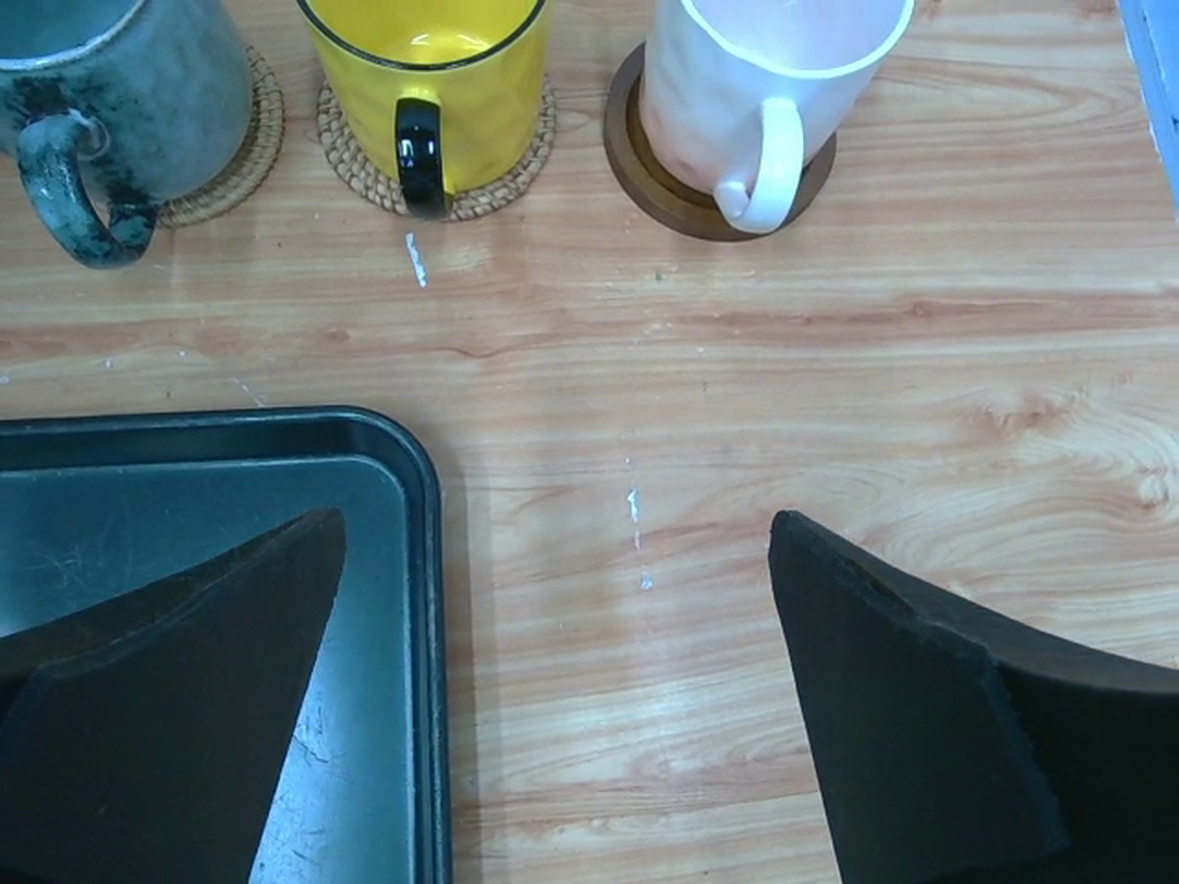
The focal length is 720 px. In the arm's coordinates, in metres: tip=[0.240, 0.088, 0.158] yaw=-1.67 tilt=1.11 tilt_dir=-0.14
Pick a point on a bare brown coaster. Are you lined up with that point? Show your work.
Bare brown coaster: pixel (669, 201)
Going straight down, the gripper lands at: (537, 572)
Error right in the picture ≈ 0.056 m
Error up in the picture ≈ 0.161 m
Picture right, in the arm's axes = (cos(yaw), sin(yaw)) = (cos(-1.67), sin(-1.67)) = (-0.099, -0.995)
Picture up, in the arm's axes = (-sin(yaw), cos(yaw)) = (0.995, -0.099)
Move = error right × picture right + error up × picture up = 0.056 × (-0.099, -0.995) + 0.161 × (0.995, -0.099) = (0.155, -0.072) m
Target = tip + move = (0.240, 0.088) + (0.155, -0.072) = (0.395, 0.016) m
Length of the move = √(0.155² + (-0.072)²) = 0.171 m
Lined up (within 0.02 m)? 0.171 ≥ 0.02, so no
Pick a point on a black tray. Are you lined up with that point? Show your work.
Black tray: pixel (113, 501)
Going straight down, the gripper lands at: (537, 572)
Error right in the picture ≈ -0.167 m
Error up in the picture ≈ 0.026 m
Picture right, in the arm's axes = (cos(yaw), sin(yaw)) = (cos(-1.67), sin(-1.67)) = (-0.099, -0.995)
Picture up, in the arm's axes = (-sin(yaw), cos(yaw)) = (0.995, -0.099)
Move = error right × picture right + error up × picture up = -0.167 × (-0.099, -0.995) + 0.026 × (0.995, -0.099) = (0.042, 0.164) m
Target = tip + move = (0.240, 0.088) + (0.042, 0.164) = (0.282, 0.252) m
Length of the move = √(0.042² + 0.164²) = 0.169 m
Lined up (within 0.02 m)? 0.169 ≥ 0.02, so no
